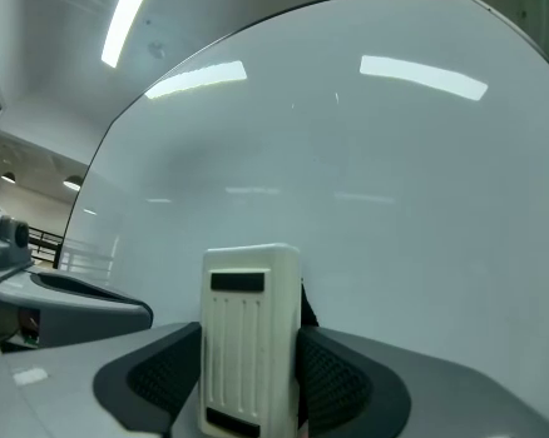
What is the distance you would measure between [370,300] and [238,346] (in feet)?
0.284

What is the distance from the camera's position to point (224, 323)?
3.52 inches

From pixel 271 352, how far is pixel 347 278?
0.070m

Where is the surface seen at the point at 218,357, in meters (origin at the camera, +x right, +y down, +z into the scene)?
(-0.029, 0.075, 0.084)

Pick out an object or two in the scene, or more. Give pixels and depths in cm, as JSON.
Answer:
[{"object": "white eraser", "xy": [248, 343], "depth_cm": 8.5}]

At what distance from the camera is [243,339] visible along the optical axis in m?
0.086

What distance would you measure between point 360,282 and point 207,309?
0.098m

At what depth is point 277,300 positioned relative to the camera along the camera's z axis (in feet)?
0.295

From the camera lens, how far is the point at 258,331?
86 mm

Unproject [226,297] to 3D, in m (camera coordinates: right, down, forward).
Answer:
(-0.025, 0.042, 0.093)

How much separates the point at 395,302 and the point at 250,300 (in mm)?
93

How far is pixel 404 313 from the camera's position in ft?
0.335

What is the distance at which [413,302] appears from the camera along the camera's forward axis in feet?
0.336

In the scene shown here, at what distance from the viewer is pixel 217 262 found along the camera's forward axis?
0.099 m

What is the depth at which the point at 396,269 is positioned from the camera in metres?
0.113
